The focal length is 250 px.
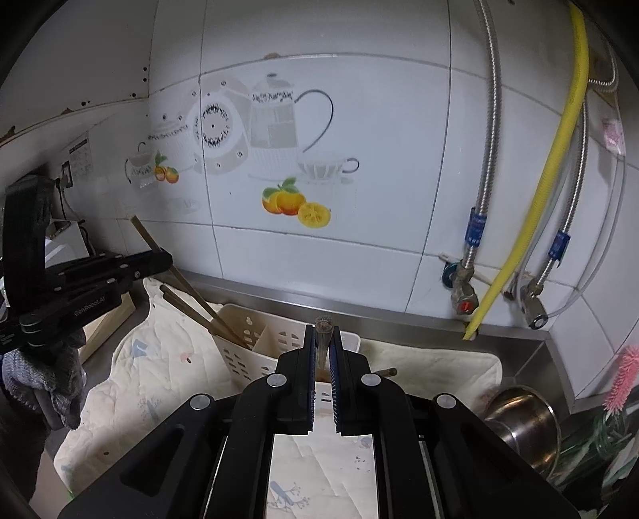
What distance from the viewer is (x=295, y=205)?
32.8 centimetres

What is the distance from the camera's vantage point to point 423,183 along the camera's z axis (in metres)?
0.27

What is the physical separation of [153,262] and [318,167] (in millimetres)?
218

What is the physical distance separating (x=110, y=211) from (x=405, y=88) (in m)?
0.66

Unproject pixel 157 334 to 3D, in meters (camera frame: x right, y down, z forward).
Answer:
(-0.346, 0.135, 0.434)

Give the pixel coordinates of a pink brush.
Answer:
(621, 379)

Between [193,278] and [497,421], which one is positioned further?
[193,278]

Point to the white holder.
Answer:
(255, 351)

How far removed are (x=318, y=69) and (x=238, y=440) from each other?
328 millimetres

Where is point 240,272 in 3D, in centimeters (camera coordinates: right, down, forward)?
(-13.9, 0.1, 42.4)

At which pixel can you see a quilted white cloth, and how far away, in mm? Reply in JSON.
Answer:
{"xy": [159, 384], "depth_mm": 349}

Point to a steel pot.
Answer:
[522, 422]

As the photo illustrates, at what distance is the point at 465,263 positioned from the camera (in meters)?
0.27

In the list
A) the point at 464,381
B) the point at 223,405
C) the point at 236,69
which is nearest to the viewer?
the point at 223,405

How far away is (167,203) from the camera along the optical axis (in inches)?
14.91

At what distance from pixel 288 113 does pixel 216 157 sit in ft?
0.42

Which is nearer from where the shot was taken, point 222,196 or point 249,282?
point 222,196

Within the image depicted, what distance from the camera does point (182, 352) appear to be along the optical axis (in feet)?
1.37

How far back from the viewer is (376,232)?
0.32 m

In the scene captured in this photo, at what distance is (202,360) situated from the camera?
0.41m

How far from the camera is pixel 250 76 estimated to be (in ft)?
0.77

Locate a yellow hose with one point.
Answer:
(550, 167)
